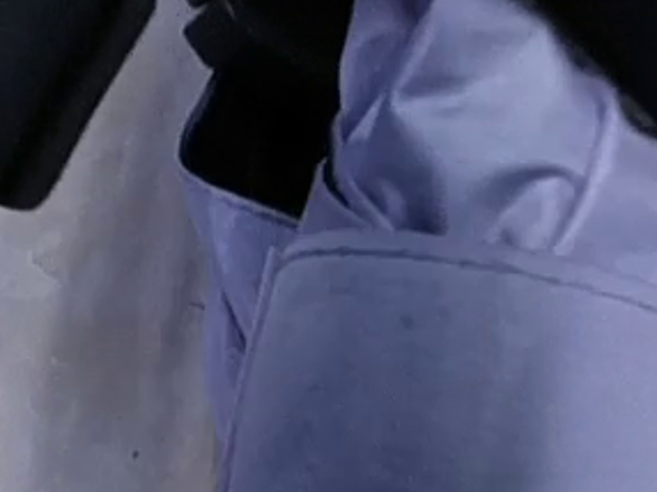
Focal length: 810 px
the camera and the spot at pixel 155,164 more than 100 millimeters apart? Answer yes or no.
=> yes
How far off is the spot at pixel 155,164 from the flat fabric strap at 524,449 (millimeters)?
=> 150 millimeters
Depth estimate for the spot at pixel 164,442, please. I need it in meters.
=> 0.173 meters
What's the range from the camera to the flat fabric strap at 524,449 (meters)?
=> 0.065 meters
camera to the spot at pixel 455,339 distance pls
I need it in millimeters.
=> 68 millimeters
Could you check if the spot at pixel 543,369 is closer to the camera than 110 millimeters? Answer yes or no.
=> yes
